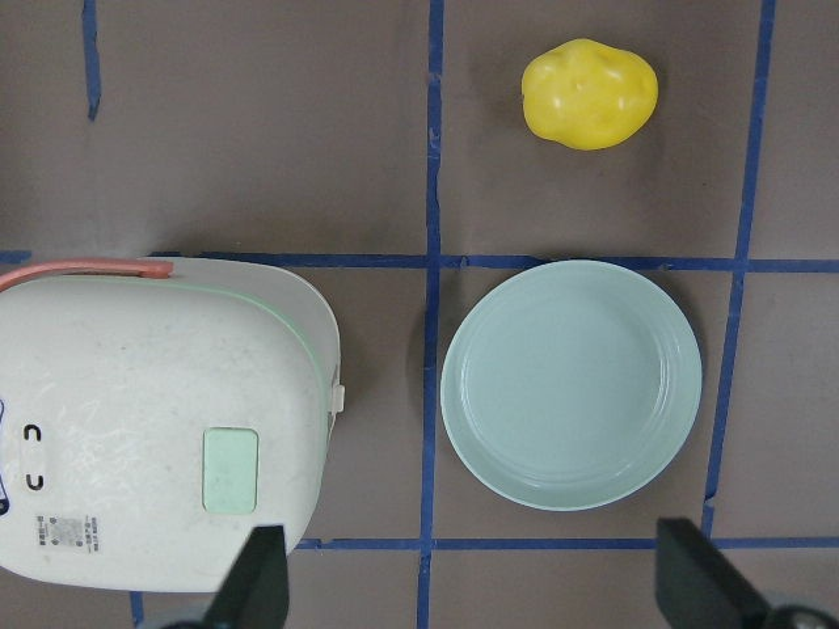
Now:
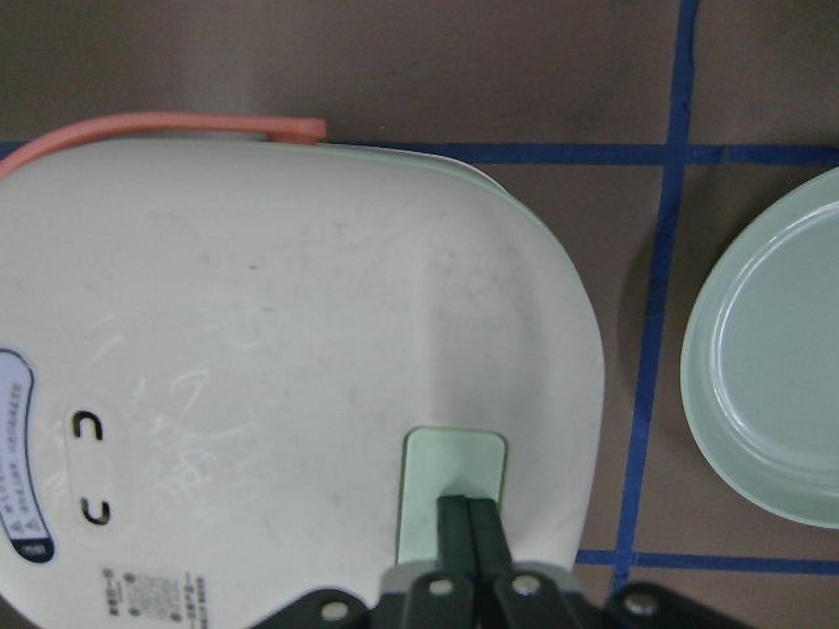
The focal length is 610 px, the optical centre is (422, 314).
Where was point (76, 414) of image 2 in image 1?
[26, 426]
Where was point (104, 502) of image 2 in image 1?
[39, 476]
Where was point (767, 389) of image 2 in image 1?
[505, 415]
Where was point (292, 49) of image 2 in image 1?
[177, 192]
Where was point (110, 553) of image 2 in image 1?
[42, 506]
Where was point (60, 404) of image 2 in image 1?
[18, 421]
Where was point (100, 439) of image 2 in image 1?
[39, 440]
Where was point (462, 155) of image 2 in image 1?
[292, 262]
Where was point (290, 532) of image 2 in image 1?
[144, 488]
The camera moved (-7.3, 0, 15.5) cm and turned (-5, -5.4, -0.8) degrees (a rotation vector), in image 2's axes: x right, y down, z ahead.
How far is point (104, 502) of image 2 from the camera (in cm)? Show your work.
Match in image 1: (39, 476)
Lens distortion: small
With the camera's turn undone = (39, 476) rotated by (5, 5.4, 0.8) degrees = (119, 409)
Shift in y = 409 - 502 = -93 px
Pixels from centre = 409 - 314 = 95 px
Depth = (focal length × move down - pixels from centre × move ahead) / shift = (610 × 0 - 95 × 15.5) / (-93) = (0 - 1472.5) / (-93) = -1472.5 / (-93) = 15.8 cm
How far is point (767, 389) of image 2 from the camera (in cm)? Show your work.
Match in image 1: (505, 415)
Lens distortion: small
With the camera's turn undone = (505, 415) rotated by (5, 5.4, 0.8) degrees = (562, 364)
Shift in x = 562 - 767 = -205 px
Pixels from centre = 562 - 422 = 140 px
Depth = (focal length × move right - pixels from centre × move ahead) / shift = (610 × (-7.3) - 140 × 15.5) / (-205) = (-4453 - 2170) / (-205) = -6623 / (-205) = 32.3 cm
